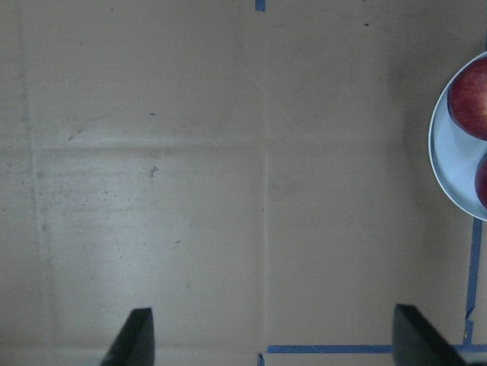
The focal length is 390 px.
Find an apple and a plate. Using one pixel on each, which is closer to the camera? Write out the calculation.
Apple: at (479, 92), depth ≈ 34.1 cm
Plate: at (456, 152), depth ≈ 40.7 cm
Comparison: 34.1 < 40.7
Closer: apple
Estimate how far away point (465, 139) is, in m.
0.404
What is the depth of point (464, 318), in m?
0.443
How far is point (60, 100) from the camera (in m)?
0.414
